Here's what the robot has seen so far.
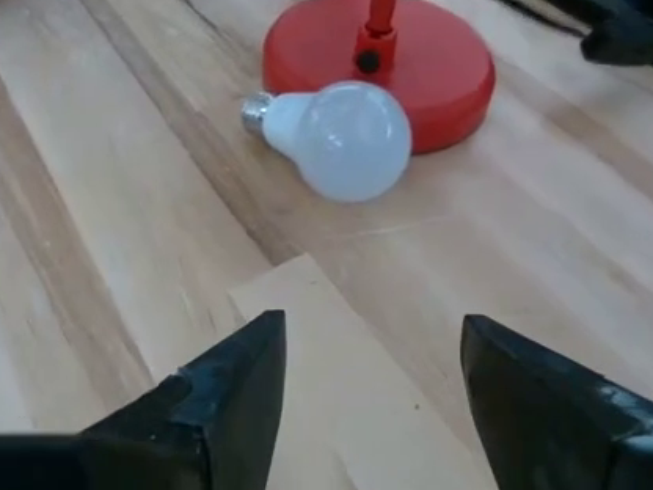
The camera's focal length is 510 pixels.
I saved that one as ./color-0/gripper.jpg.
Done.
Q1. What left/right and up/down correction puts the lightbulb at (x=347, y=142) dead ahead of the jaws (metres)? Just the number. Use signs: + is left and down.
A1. 0.002, -0.020

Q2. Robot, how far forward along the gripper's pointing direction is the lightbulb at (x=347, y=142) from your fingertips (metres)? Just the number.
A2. 0.142

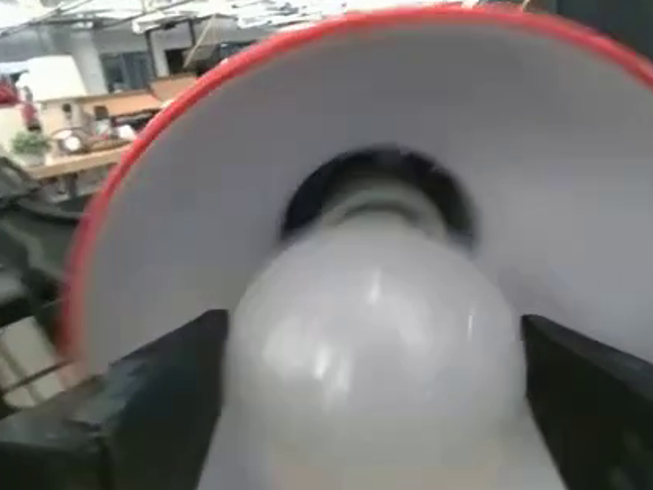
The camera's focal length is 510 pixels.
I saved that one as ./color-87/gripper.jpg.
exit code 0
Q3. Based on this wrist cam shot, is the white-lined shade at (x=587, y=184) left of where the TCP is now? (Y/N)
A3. N.

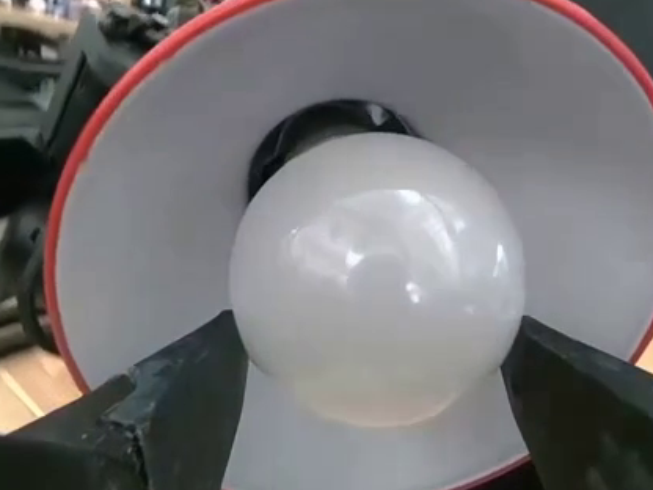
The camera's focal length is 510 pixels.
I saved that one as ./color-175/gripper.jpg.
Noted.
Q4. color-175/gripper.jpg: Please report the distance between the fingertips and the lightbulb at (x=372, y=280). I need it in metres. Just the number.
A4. 0.027

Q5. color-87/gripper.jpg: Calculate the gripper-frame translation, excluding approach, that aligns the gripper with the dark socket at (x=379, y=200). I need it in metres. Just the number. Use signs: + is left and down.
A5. -0.002, -0.023

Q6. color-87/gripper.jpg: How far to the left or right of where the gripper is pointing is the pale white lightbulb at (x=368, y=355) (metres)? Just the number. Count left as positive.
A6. 0.003

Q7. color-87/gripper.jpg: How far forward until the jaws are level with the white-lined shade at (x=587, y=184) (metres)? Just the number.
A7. 0.017

